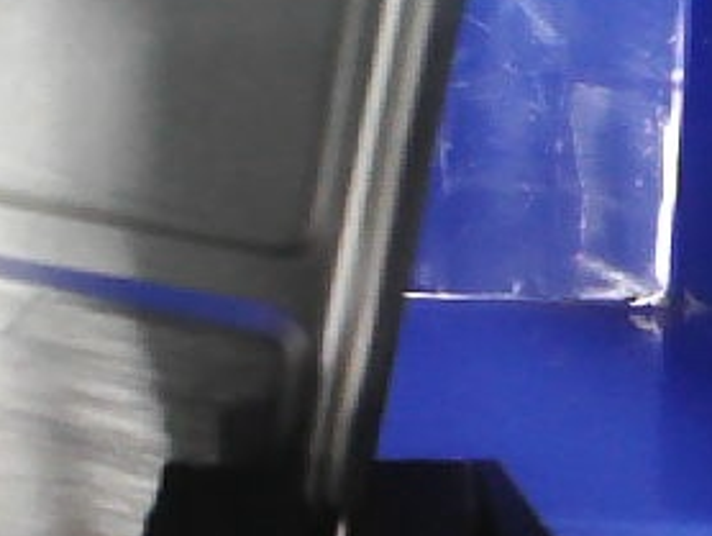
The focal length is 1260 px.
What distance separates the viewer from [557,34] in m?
0.311

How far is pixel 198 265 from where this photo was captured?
0.114 m

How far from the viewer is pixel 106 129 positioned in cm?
11.3

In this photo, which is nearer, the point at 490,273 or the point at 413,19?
the point at 413,19

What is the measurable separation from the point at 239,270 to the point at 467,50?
19.9cm

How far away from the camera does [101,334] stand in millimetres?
116

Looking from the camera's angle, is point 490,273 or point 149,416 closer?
point 149,416

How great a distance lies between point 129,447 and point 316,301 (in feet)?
0.076

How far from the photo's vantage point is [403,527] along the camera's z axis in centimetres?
9.7

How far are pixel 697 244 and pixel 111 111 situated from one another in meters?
0.225

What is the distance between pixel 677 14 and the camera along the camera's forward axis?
319 millimetres

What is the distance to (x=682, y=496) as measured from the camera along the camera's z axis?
0.174m

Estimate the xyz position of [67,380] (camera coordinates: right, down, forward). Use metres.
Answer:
(-0.027, 0.010, 0.117)

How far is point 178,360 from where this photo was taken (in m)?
0.115

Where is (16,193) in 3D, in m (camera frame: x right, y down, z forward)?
(-0.031, -0.007, 0.114)

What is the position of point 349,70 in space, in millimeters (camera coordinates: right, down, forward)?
(-1, -17, 110)

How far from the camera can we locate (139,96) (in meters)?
0.112

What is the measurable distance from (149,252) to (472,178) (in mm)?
205

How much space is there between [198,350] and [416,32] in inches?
1.36
